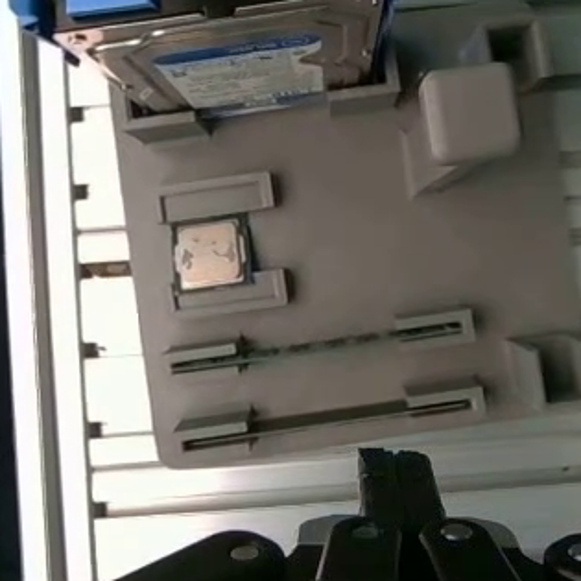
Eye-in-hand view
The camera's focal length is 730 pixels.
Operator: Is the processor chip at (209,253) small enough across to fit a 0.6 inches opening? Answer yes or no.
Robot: No.
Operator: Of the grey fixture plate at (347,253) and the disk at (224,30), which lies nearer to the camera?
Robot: The disk is in front.
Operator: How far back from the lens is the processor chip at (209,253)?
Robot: Looks like 35.1 centimeters.
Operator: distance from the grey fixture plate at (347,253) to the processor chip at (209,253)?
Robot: roughly 6.7 centimeters
